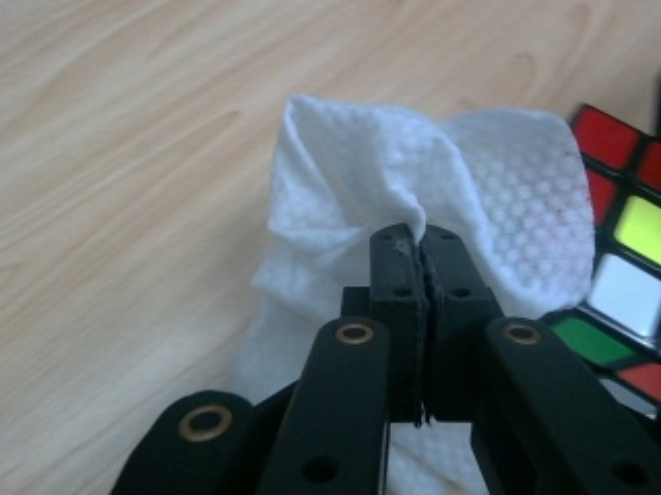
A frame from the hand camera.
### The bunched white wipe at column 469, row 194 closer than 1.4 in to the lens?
no

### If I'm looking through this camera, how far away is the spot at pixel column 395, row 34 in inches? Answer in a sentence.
By my estimate, the spot at pixel column 395, row 34 is 7.8 in from the camera.

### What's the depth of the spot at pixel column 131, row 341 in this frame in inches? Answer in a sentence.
The range from the camera to the spot at pixel column 131, row 341 is 5.7 in.

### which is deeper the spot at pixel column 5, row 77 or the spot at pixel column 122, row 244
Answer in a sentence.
Of the spot at pixel column 5, row 77 and the spot at pixel column 122, row 244, the camera is farther from the spot at pixel column 5, row 77.

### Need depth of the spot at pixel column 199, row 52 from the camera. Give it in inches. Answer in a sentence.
From the lens, the spot at pixel column 199, row 52 is about 7.6 in away.

